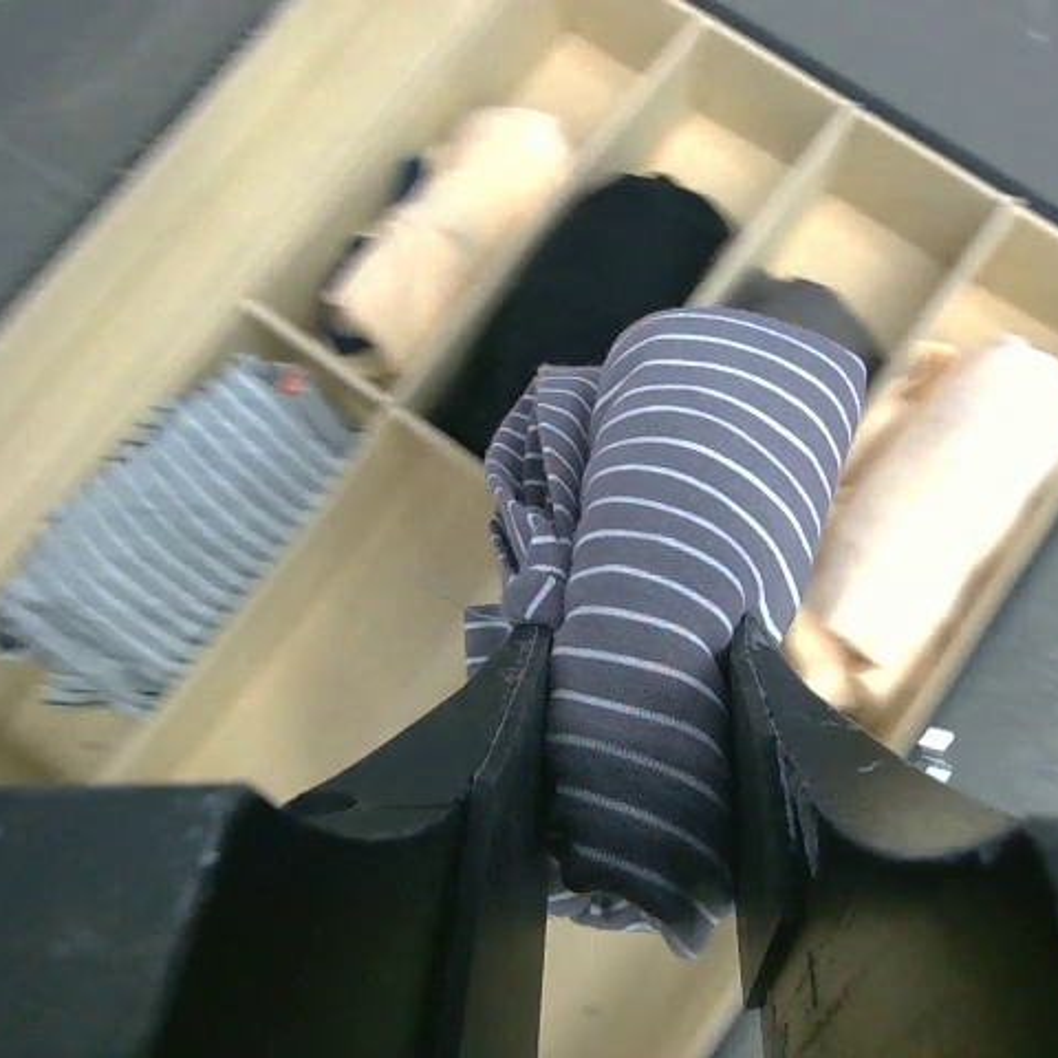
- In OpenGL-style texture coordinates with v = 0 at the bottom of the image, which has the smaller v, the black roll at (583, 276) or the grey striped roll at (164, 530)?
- the grey striped roll
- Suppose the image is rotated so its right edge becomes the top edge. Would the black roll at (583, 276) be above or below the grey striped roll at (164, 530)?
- above
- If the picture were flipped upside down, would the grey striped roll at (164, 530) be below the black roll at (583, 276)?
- no
